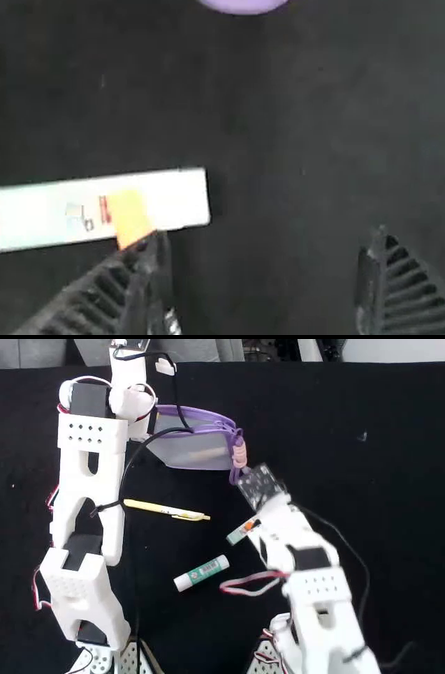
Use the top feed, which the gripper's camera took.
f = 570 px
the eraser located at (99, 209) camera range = 17 centimeters
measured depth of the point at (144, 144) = 18 centimeters
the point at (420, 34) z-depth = 21 centimeters
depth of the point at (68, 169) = 17 centimeters
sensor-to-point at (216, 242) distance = 18 centimeters
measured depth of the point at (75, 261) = 17 centimeters
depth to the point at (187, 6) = 19 centimeters
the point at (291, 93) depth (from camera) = 19 centimeters
